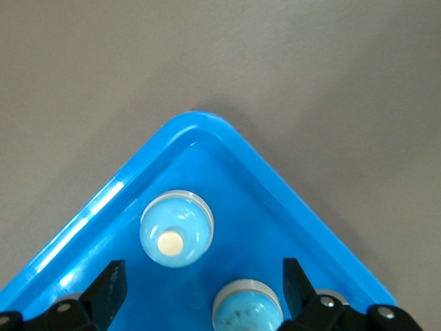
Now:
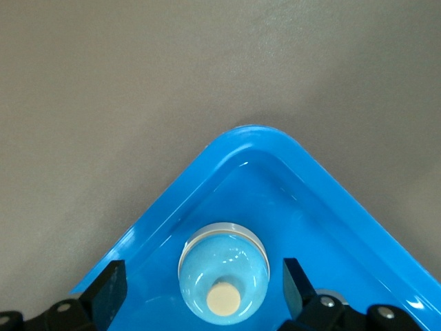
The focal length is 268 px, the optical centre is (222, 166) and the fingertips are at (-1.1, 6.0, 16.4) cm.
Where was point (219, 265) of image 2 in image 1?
[170, 219]
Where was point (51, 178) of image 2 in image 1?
[40, 150]
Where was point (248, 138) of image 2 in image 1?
[193, 120]
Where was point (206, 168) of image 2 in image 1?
[161, 143]
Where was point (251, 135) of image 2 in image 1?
[195, 118]
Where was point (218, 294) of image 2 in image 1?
[166, 239]
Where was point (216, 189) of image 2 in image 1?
[174, 163]
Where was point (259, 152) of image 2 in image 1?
[204, 134]
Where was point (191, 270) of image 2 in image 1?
[148, 223]
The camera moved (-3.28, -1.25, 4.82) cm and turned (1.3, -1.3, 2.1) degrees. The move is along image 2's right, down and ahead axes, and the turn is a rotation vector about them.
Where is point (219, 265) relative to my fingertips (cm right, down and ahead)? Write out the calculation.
Same point in image 1: (170, 219)
Lens distortion: small
Without the rotation = (170, 219) rotated by (-1.3, 1.3, -2.1) degrees = (178, 227)
Shift in x = 178 - 219 = -41 px
Pixels from centre = 178 - 222 = -44 px
Depth = (focal length × move right - pixels from centre × move ahead) / shift = (268 × (-3.28) - (-44) × 4.82) / (-41) = (-879.04 - (-212.08)) / (-41) = -666.96 / (-41) = 16.3 cm
Right of the camera = (x - centre x) × depth / focal length = (219 - 222) × 16.3 / 268 = -0.2 cm
Down from the camera = (y - centre y) × depth / focal length = (265 - 166) × 16.3 / 268 = 6.0 cm
From the fingertips = (right, down, depth) - fingertips = (-0.2, 6.0, 16.3) - (-1.1, 6.0, 16.4) = (0.9, 0.0, -0.1) cm
Between the fingers? yes
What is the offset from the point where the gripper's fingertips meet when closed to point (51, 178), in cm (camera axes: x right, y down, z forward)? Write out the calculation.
Same point in image 1: (40, 150)
Lens distortion: small, but the point shifts too little to triangulate reliably
Depth by eye ≈ 19.3 cm
Right of the camera ≈ -12.5 cm
Down from the camera ≈ 0.9 cm
From the fingertips = (right, down, depth) - fingertips = (-12.5, 0.9, 19.3) - (-1.1, 6.0, 16.4) = (-11.4, -5.1, 2.9) cm
Between the fingers? no
